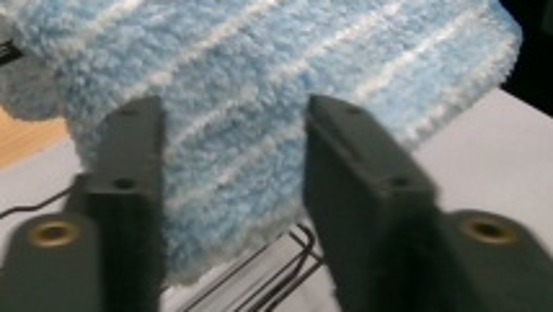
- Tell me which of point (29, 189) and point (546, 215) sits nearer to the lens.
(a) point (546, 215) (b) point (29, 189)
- (b) point (29, 189)
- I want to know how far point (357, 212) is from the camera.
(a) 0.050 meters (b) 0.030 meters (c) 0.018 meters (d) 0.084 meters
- (d) 0.084 meters
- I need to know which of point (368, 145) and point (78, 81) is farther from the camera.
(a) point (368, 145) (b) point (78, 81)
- (b) point (78, 81)
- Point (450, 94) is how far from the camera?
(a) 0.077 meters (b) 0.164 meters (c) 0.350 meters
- (b) 0.164 meters
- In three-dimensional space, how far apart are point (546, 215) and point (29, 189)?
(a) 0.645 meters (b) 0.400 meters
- (b) 0.400 meters
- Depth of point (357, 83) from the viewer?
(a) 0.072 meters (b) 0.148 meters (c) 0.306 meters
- (b) 0.148 meters
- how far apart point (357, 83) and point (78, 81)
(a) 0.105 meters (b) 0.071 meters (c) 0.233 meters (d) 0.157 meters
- (b) 0.071 meters
